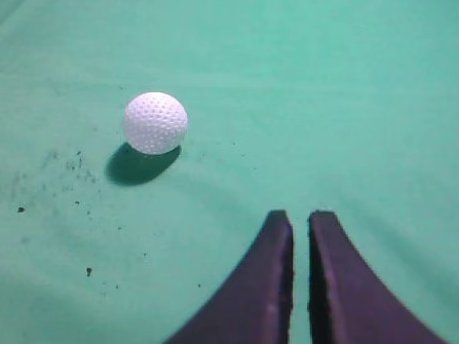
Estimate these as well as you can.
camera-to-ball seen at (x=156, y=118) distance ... 12.1in
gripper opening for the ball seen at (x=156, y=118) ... 1.5in
